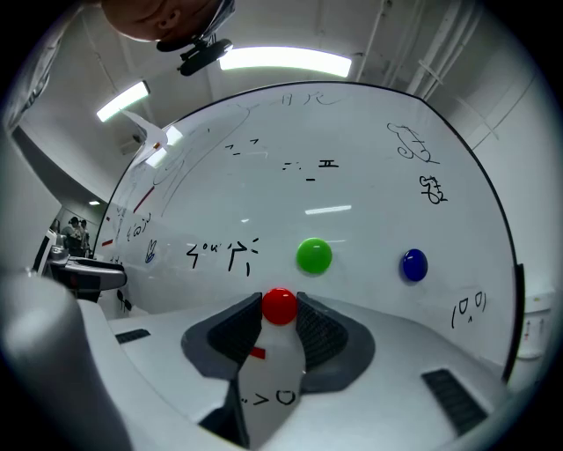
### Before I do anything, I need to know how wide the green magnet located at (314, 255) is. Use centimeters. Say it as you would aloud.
Three centimetres.

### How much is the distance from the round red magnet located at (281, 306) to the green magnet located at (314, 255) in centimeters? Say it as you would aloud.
Five centimetres.

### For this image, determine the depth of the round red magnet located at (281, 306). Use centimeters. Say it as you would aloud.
Ten centimetres.

